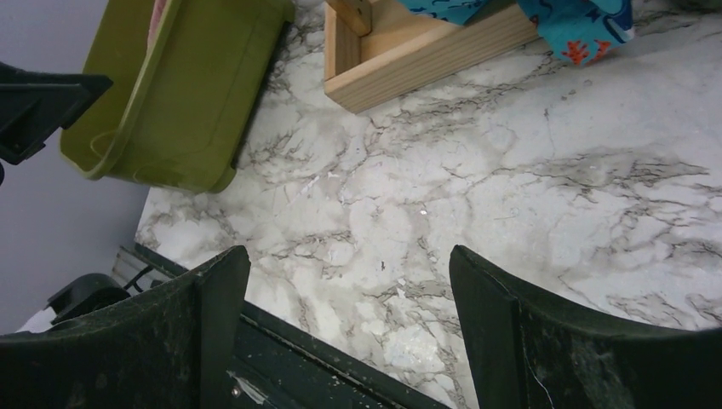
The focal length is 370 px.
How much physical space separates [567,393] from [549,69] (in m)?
0.31

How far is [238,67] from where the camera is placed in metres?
0.50

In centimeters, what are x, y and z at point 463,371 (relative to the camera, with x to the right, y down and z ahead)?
(8.0, 13.1, 29.2)

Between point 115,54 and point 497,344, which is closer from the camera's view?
point 497,344

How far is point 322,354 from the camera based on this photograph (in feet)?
1.25

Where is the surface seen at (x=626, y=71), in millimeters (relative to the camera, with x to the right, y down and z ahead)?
(196, -101, 271)

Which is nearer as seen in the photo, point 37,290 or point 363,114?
point 363,114

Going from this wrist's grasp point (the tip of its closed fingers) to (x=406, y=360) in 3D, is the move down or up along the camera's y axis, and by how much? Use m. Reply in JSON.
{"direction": "down", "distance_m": 0.117}

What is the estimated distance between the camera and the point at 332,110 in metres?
0.46

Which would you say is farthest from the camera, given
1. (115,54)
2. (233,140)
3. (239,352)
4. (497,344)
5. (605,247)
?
(115,54)

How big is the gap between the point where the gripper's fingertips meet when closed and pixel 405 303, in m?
0.20

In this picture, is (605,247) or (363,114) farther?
(363,114)

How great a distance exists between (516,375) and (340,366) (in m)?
0.31

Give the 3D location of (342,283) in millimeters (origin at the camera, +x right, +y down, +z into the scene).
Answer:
(-21, 80, 386)

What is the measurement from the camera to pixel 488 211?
1.017 feet

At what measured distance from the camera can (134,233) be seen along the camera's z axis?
29.92 inches

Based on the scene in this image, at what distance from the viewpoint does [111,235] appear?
0.73m

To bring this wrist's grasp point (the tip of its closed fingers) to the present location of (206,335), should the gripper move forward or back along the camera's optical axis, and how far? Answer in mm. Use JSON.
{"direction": "back", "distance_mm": 42}

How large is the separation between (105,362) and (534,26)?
0.35 metres

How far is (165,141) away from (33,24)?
40.1 cm

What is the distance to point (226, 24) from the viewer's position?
466 millimetres

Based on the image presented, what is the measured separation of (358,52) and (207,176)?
0.891 ft

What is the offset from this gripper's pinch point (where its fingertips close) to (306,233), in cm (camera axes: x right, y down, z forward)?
(-6.2, 1.2, 28.6)

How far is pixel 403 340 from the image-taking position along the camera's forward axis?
1.080 feet

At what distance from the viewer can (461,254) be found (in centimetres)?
13.0

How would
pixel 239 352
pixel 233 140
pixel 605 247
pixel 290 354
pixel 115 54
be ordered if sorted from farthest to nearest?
pixel 115 54
pixel 233 140
pixel 239 352
pixel 290 354
pixel 605 247

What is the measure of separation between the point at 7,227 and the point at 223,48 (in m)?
0.50
